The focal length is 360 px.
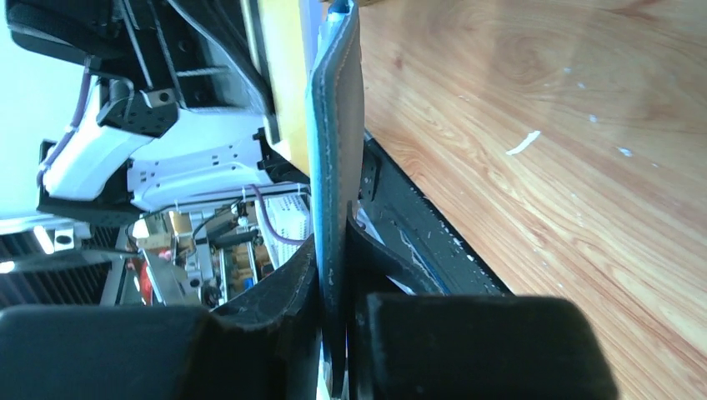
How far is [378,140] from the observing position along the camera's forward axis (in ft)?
1.622

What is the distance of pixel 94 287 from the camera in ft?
14.872

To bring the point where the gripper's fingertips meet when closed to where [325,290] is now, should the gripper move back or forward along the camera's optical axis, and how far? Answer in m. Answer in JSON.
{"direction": "back", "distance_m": 0.060}

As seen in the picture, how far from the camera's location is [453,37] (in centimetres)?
31.4

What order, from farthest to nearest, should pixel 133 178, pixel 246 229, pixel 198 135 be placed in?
pixel 246 229, pixel 198 135, pixel 133 178

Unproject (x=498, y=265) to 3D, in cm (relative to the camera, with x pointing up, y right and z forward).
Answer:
(-5.6, 12.3, 29.5)

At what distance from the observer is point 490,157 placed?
0.948ft

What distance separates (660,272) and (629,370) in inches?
2.54

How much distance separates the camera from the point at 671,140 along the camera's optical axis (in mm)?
168

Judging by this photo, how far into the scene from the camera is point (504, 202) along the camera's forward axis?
11.03 inches

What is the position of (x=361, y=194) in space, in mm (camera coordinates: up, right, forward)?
(6, 18, 572)

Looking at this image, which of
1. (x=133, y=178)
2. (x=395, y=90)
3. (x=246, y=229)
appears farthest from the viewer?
(x=246, y=229)

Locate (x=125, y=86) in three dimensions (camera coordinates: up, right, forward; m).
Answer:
(0.098, -0.197, 0.311)

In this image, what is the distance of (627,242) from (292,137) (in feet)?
0.620

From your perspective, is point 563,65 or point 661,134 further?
point 563,65

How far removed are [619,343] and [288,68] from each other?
0.237m

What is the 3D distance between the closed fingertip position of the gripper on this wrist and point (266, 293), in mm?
66

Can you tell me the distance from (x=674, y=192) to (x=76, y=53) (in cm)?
39.2

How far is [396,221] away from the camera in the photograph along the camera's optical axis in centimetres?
46.9

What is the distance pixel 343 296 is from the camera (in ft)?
0.300

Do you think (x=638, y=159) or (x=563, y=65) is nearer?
(x=638, y=159)

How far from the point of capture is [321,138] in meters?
0.077

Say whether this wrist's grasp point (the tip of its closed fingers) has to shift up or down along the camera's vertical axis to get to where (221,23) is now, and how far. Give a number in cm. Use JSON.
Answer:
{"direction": "up", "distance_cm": 11.1}

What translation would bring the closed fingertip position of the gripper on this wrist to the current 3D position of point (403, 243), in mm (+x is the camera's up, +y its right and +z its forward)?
(-40, 74, 305)

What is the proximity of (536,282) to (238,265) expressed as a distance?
4.589 m

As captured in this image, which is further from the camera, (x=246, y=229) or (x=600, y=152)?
(x=246, y=229)

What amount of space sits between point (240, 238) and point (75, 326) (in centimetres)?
155.8
